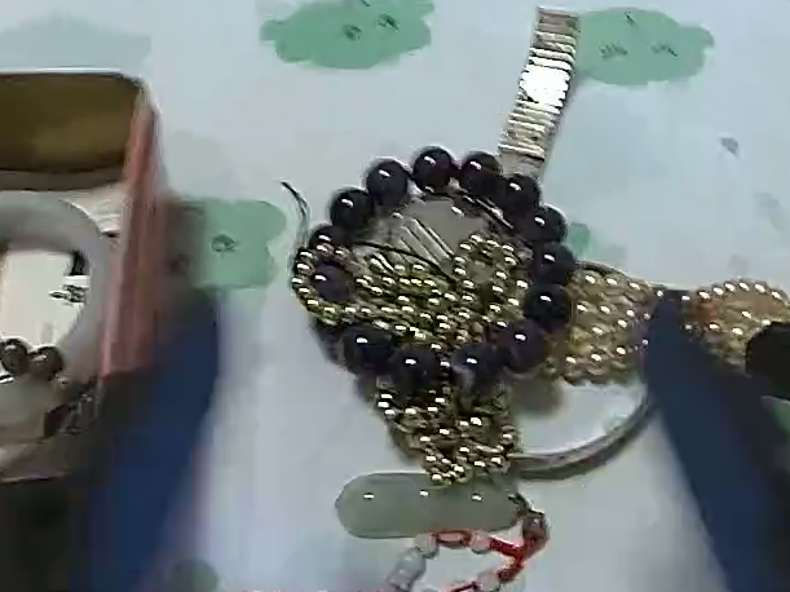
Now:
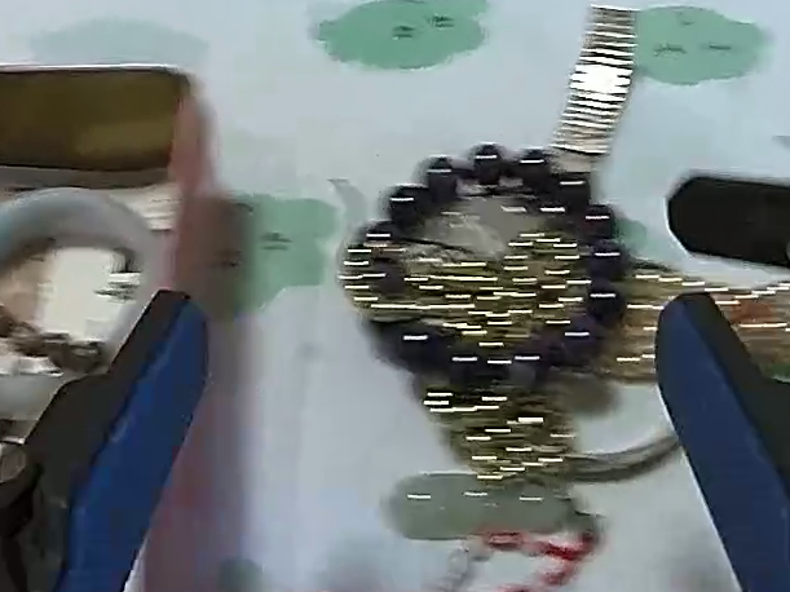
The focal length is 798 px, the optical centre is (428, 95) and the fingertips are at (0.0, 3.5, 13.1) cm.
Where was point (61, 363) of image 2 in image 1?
[16, 369]
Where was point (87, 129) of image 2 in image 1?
[38, 132]
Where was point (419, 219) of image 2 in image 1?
[368, 222]
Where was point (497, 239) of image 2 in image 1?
[444, 242]
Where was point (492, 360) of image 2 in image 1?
[442, 362]
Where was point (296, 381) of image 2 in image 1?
[248, 382]
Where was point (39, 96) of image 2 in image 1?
out of view
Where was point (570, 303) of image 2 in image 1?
[516, 305]
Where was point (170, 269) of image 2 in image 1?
[121, 273]
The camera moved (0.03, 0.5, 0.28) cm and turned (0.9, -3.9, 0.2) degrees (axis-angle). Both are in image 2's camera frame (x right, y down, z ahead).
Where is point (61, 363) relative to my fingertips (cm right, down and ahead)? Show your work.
Same point in image 1: (16, 369)
Lens distortion: too large to triangulate
Estimated depth ≈ 16.5 cm
Right of the camera ≈ -8.6 cm
Down from the camera ≈ 6.3 cm
Offset = (right, down, depth) - fingertips = (-8.6, 6.3, 16.5) - (0.0, 3.5, 13.1) = (-8.6, 2.8, 3.4) cm
Between the fingers? no
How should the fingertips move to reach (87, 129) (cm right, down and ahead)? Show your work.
Same point in image 1: (38, 132)
Lens distortion: too large to triangulate
Estimated depth ≈ 22.8 cm
Right of the camera ≈ -10.4 cm
Down from the camera ≈ 1.1 cm
Offset = (right, down, depth) - fingertips = (-10.4, 1.1, 22.8) - (0.0, 3.5, 13.1) = (-10.4, -2.4, 9.7) cm
Between the fingers? no
